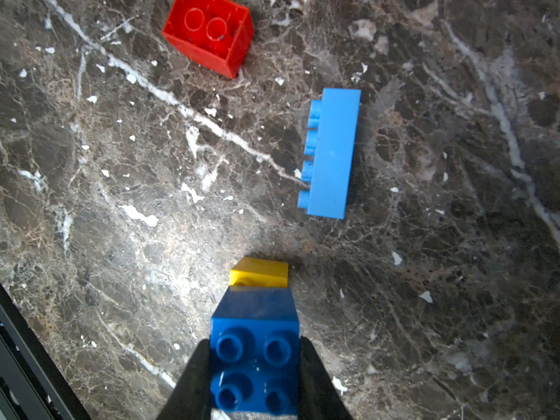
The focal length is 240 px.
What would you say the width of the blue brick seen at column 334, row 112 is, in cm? 2.7 cm.
